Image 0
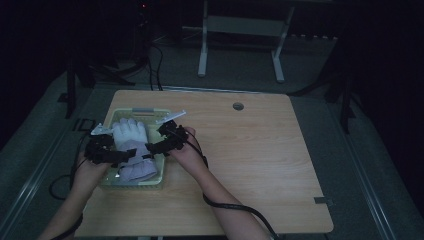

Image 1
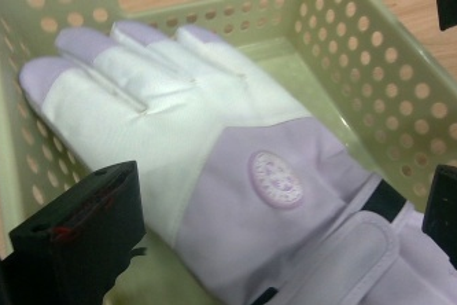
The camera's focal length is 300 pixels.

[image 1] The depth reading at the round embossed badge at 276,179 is 13.4 centimeters.
